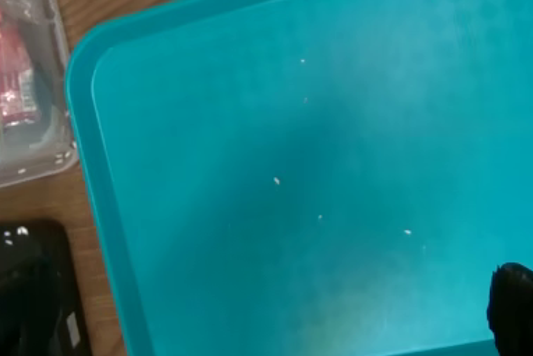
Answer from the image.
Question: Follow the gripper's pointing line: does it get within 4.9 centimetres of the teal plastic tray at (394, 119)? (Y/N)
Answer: N

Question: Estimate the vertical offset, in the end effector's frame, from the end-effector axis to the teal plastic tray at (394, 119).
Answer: down by 67 millimetres

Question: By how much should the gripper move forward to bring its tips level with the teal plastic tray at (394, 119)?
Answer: 218 millimetres

